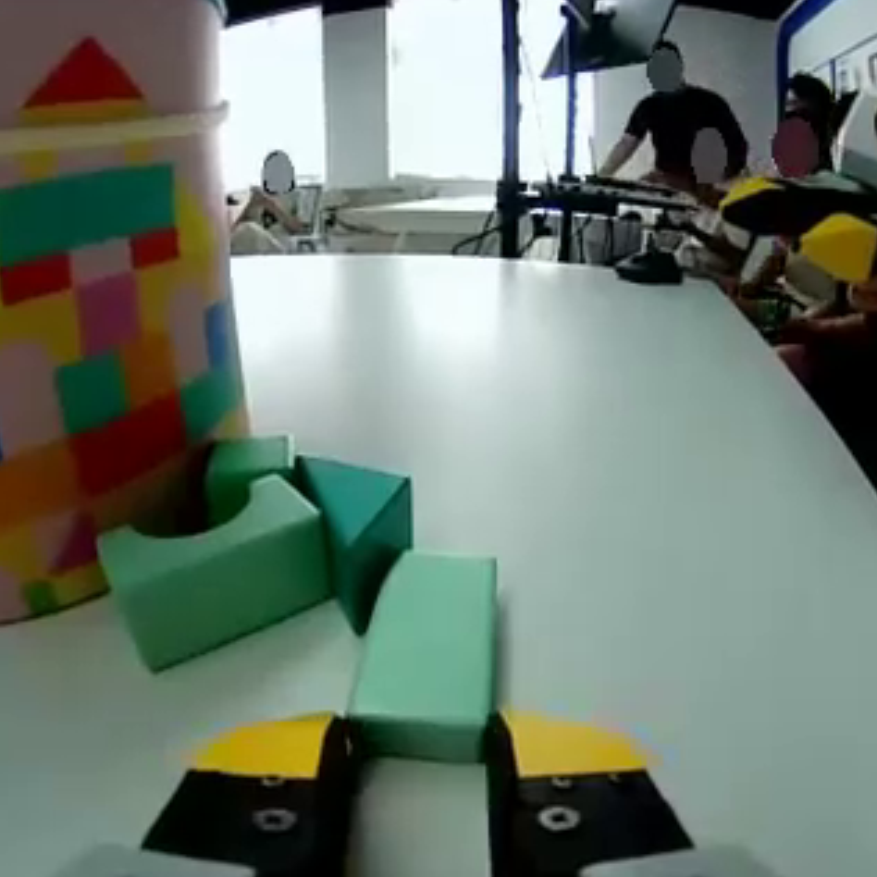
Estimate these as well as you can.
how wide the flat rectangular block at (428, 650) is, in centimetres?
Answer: 3.0 centimetres
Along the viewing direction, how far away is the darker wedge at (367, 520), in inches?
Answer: 6.1 inches
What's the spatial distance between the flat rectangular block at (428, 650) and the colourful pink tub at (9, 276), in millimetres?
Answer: 140 millimetres
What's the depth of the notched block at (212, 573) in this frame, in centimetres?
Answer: 14.2 centimetres
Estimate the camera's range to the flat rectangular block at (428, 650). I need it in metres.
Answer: 0.131 metres
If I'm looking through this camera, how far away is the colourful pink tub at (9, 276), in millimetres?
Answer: 118 millimetres
